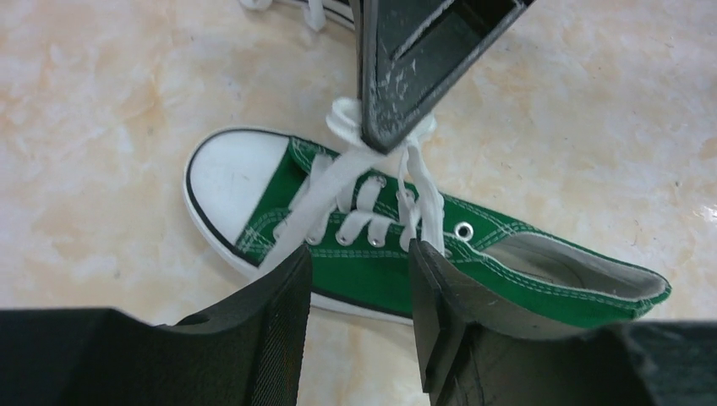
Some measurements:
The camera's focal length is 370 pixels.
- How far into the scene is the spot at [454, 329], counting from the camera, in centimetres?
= 8.2
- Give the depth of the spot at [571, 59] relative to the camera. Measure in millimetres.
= 315
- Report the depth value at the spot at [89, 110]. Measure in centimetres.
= 25.8
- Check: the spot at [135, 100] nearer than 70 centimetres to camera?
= yes
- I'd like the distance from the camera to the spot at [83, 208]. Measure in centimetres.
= 23.2
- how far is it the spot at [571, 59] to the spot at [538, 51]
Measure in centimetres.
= 3.1
